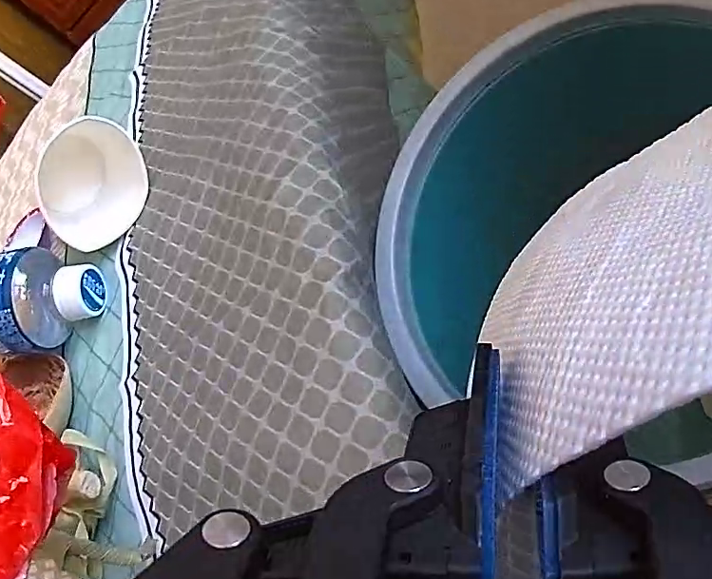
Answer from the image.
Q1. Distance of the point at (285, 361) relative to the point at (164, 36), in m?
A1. 0.309m

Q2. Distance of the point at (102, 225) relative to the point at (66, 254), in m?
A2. 0.089m

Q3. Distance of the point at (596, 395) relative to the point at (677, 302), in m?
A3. 0.020m

